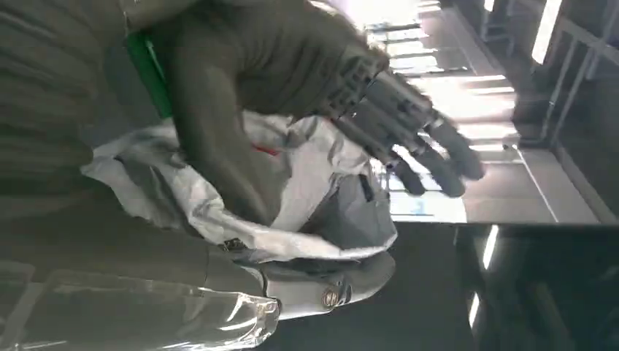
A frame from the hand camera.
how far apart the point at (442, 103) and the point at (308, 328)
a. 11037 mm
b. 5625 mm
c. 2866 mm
c.
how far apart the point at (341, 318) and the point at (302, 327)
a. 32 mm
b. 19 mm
a.
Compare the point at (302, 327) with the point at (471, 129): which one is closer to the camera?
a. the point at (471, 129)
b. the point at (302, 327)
b.
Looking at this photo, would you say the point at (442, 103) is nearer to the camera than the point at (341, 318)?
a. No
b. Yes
a.
